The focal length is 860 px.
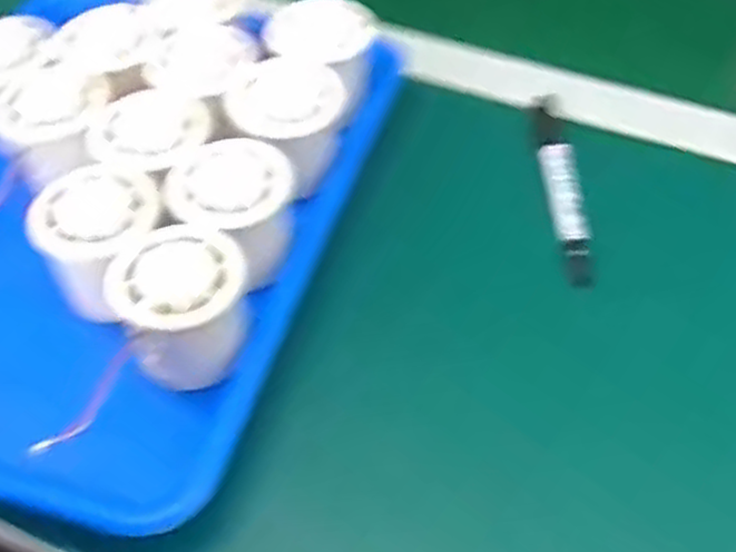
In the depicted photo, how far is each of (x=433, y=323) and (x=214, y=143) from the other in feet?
0.50

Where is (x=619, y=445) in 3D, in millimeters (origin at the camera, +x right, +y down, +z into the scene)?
(152, 103, 516)

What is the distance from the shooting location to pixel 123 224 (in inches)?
15.24

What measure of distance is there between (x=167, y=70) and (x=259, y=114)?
0.06 m

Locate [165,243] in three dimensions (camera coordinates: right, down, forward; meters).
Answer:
(-0.090, -0.014, 0.379)

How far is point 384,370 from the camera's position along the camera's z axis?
1.522 feet

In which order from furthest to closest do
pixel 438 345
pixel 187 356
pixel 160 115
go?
pixel 438 345 → pixel 160 115 → pixel 187 356

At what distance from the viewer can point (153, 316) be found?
1.165 ft

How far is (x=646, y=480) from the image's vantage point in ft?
1.69

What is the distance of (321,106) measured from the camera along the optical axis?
17.50 inches

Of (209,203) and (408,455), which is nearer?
(209,203)

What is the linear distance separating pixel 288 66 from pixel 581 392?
253 mm

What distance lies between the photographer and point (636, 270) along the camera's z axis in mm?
503

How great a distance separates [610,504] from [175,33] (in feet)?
1.22

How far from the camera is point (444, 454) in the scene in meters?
0.49

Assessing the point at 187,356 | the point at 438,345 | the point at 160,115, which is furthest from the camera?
the point at 438,345

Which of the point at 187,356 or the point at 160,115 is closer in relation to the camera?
the point at 187,356

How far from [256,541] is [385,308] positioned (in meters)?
0.14

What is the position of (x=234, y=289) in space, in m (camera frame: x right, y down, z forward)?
(-0.057, 0.006, 0.368)

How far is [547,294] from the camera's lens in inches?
19.38

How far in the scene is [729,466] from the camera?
51.2cm

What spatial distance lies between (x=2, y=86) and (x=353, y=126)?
0.18 meters

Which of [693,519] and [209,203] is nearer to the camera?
[209,203]
